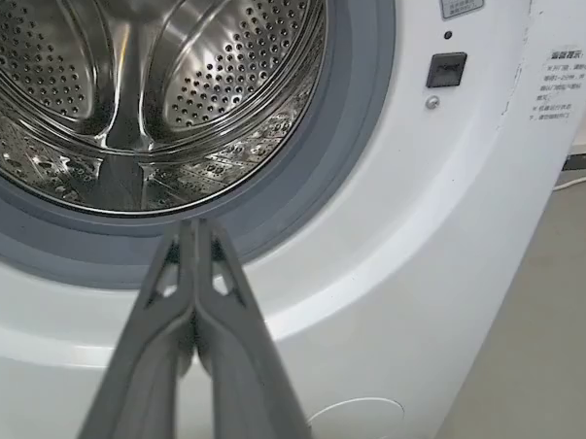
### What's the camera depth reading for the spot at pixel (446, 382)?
52.2 centimeters

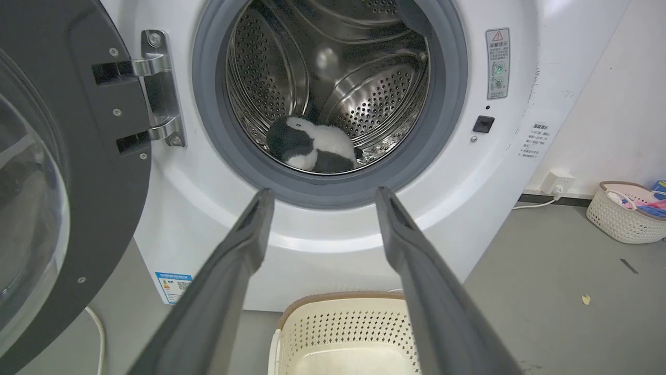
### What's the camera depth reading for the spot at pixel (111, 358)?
46.4 centimeters

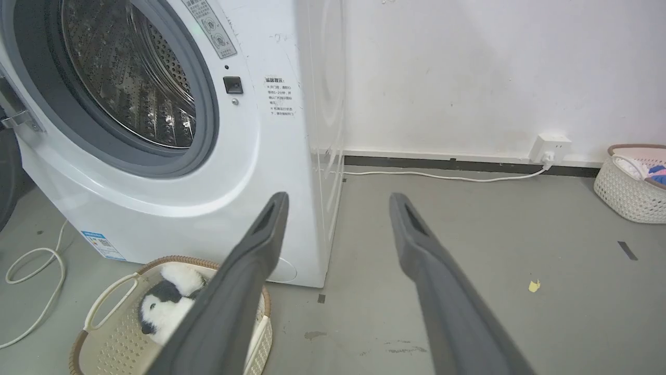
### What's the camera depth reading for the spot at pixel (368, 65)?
76.8 centimeters

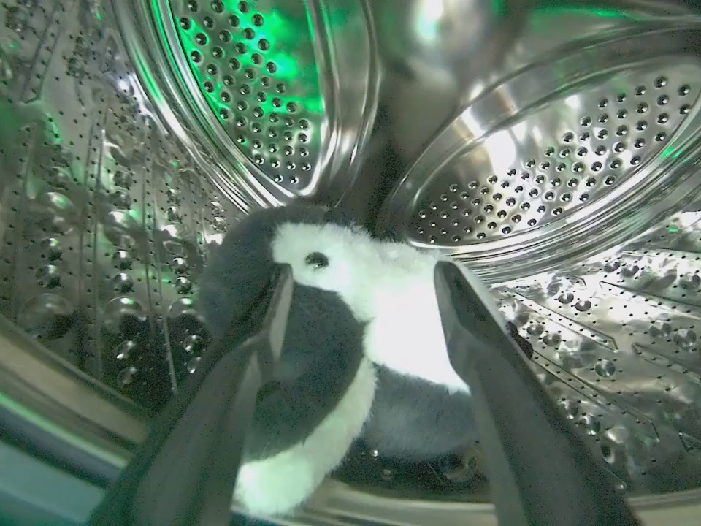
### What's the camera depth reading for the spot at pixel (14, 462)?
10.9 centimeters

